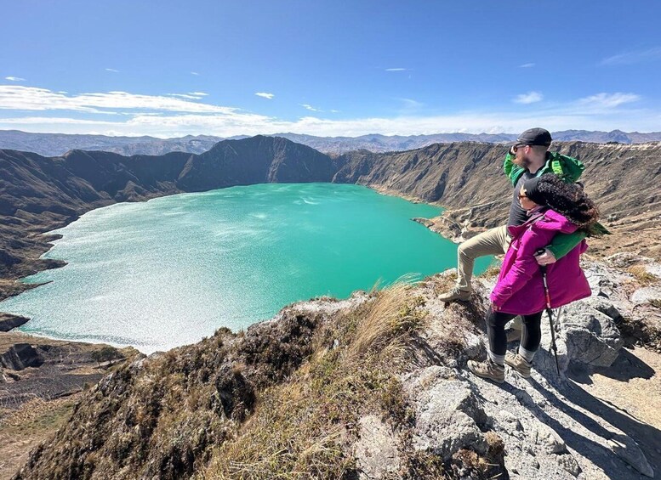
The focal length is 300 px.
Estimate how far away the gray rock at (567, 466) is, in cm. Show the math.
Opposite edges: (557, 455), (578, 476)
Physical span ≈ 33.2 cm
Span in pixels = √((578 − 557)² + (476 − 455)²) = 30 px
Depth = focal length × physical span / span in pixels = 300 × 33.2 / 30 = 332.0 cm
